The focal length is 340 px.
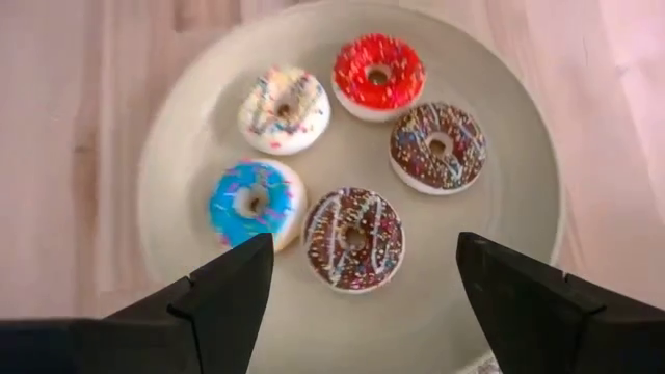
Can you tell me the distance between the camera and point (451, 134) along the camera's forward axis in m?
0.167

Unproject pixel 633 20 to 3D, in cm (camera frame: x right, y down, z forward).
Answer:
(18.2, -10.4, 20.8)

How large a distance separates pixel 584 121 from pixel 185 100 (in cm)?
22.3

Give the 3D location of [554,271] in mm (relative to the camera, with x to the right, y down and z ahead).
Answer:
(49, 19, 76)

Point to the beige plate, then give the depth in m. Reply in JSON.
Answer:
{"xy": [187, 114], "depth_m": 0.175}

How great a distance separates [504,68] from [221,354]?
0.175m

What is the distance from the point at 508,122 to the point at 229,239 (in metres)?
0.148

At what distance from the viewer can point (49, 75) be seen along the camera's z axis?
0.208 m

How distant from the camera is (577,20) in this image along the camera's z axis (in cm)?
20.9

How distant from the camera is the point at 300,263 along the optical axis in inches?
6.60

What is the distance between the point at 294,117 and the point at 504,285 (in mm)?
125

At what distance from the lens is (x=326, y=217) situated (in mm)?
156

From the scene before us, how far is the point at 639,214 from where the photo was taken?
0.603 feet

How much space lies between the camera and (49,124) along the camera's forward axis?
201mm

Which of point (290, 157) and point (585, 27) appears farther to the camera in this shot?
point (585, 27)

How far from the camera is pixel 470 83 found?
0.175 m

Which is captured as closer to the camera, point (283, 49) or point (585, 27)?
point (283, 49)

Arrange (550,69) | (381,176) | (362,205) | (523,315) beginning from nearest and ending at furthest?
(523,315), (362,205), (381,176), (550,69)
